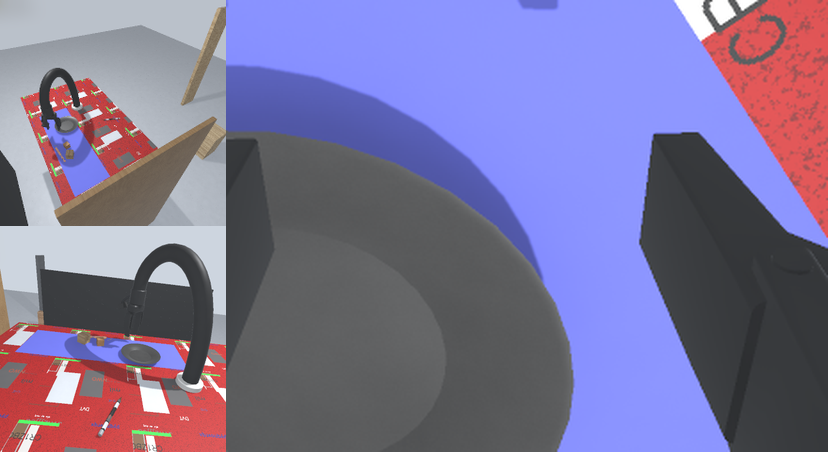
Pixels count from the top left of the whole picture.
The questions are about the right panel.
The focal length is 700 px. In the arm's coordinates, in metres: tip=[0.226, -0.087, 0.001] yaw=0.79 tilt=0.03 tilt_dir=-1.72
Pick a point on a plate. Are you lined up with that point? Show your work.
Plate: pixel (342, 313)
Going straight down, the gripper lands at: (460, 73)
Offset right in the picture ≈ -0.036 m
Offset up in the picture ≈ -0.072 m
Picture right, in the arm's axes = (cos(yaw), sin(yaw)) = (cos(0.79), sin(0.79)) = (0.704, 0.710)
Picture up, in the arm's axes = (-sin(yaw), cos(yaw)) = (-0.710, 0.704)
Move = offset right · picture right + offset up · picture up = -0.036 · (0.704, 0.710) + (-0.072) · (-0.710, 0.704) = (0.026, -0.076) m
New position = tip + move = (0.226, -0.087) + (0.026, -0.076) = (0.252, -0.163) m
Length of the move = √(0.026² + (-0.076)²) = 0.080 m
Lined up (within 0.02 m)? 0.080 ≥ 0.02, so no
